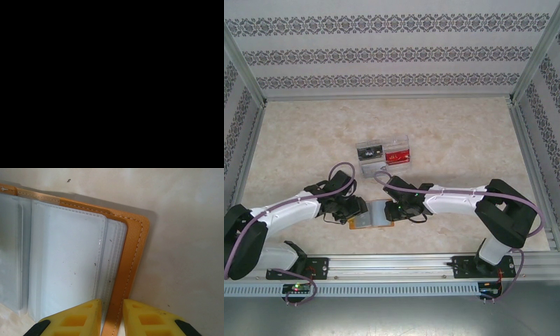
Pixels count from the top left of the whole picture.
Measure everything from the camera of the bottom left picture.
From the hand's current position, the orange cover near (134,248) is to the right.
